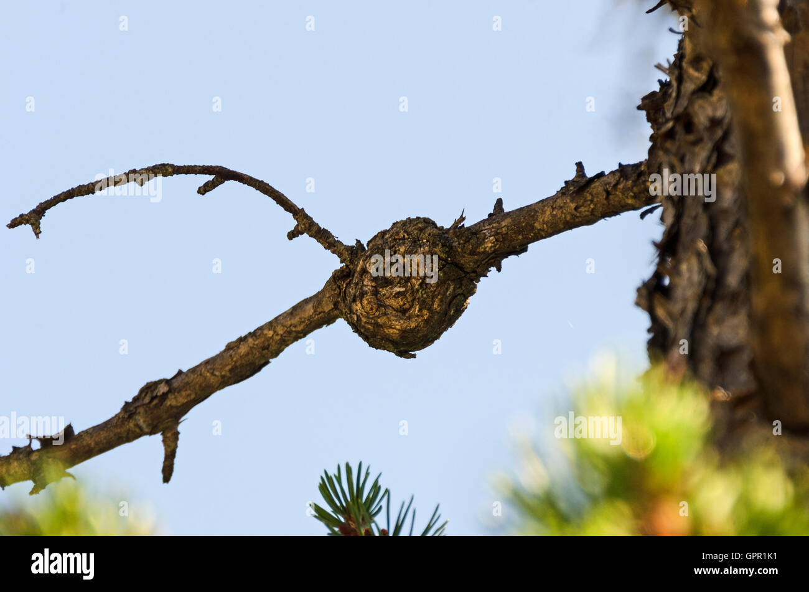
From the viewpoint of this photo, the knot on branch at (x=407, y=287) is 19.5 in away.
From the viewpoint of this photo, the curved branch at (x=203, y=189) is 20.4 in away.
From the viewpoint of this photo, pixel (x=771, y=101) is 11.1 in away.
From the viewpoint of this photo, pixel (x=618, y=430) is 10.6 in away.
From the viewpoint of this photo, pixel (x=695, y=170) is 14.9 in away.
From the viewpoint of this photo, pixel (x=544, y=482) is 10.8 in away.
